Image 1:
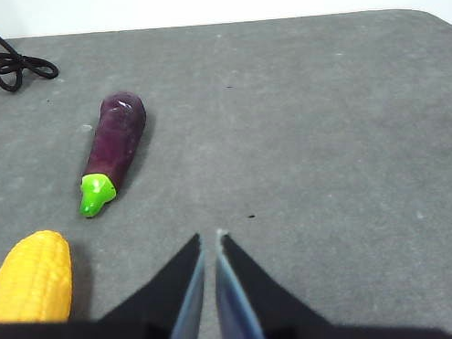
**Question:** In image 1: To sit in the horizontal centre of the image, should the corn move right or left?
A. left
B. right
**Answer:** B.

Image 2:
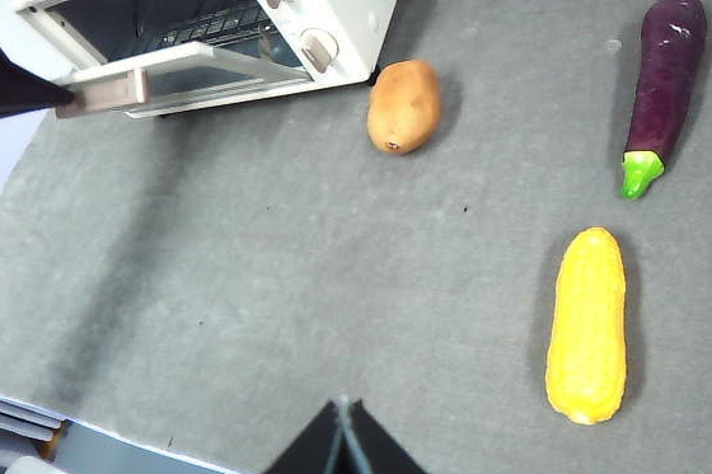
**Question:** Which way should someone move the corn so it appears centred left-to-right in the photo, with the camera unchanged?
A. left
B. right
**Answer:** A.

